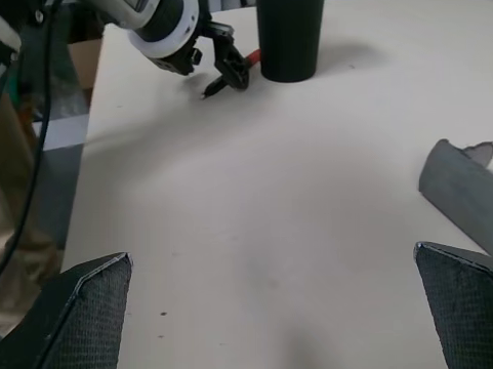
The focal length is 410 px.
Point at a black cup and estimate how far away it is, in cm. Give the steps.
Position in the image: (287, 17)
Endpoints: (259, 38), (319, 38)
Size in the image = 319 − 259 = 60 px
Actual size ≈ 6.0 cm
Depth = focal length × actual size / size in the image = 410 × 6.0 / 60 = 41.0 cm
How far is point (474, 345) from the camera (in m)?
0.077
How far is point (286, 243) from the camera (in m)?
0.253
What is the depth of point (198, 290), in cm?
23.0
